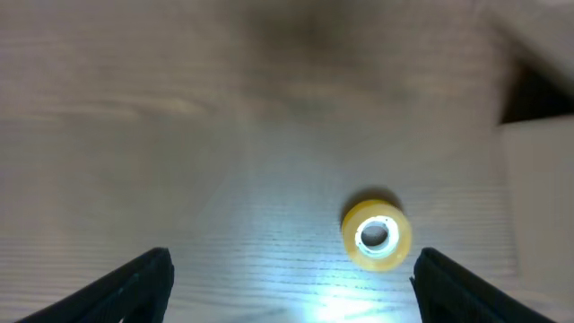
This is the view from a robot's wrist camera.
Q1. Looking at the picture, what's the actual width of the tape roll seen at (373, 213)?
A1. 2.1 inches

